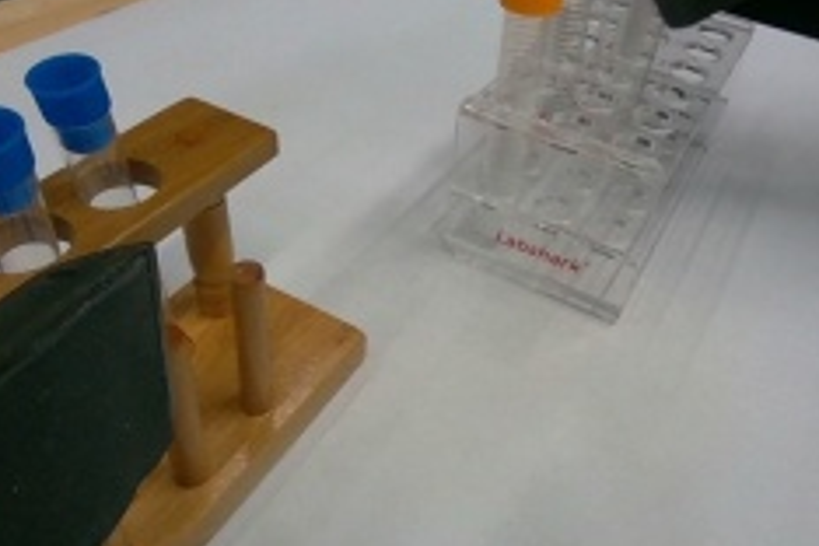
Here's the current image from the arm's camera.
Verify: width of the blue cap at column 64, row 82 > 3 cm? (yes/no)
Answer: no
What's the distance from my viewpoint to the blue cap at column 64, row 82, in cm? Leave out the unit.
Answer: 17.6
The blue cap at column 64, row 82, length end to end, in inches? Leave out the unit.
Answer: 0.9
